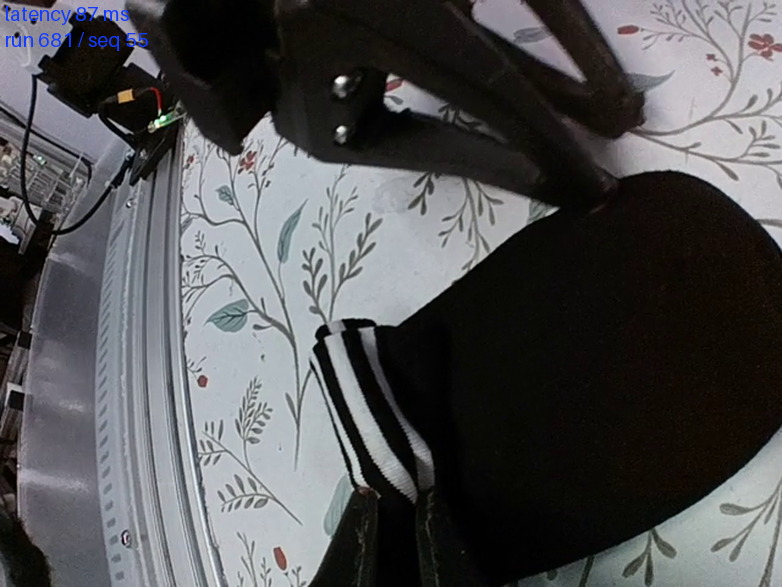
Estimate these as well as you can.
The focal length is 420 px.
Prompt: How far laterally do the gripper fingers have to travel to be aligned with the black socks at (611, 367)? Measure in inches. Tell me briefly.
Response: I'd say 1.8 in to the right.

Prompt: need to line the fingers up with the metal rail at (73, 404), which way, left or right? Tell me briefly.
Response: Left.

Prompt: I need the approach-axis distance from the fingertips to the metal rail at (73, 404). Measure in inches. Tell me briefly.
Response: That'd be 5.8 in.

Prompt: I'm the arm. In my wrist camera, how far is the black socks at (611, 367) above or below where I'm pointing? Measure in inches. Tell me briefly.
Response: Offset is 1.5 in up.

